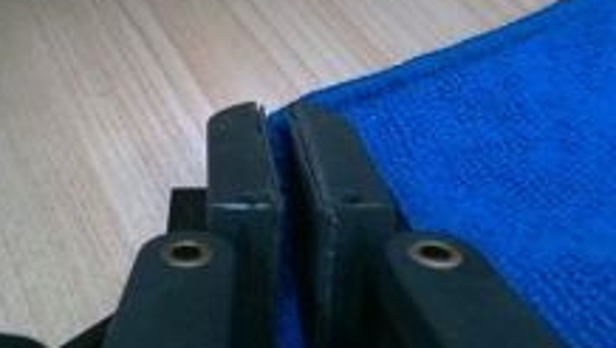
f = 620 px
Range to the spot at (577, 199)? 10.0 cm
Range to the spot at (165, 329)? 5.8 cm
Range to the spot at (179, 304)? 6.2 cm
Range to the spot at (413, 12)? 15.2 cm
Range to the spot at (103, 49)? 14.1 cm
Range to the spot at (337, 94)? 12.3 cm
